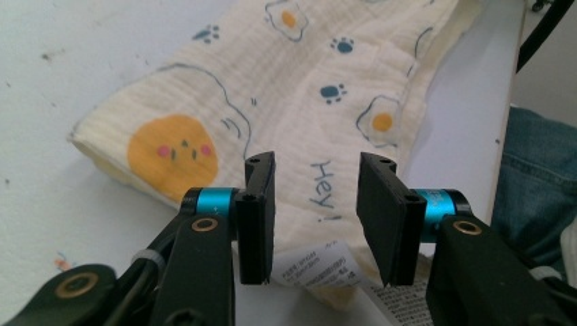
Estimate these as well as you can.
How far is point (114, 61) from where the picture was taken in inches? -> 7.1 inches
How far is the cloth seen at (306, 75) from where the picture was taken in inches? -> 7.4 inches
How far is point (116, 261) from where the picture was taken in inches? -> 4.7 inches
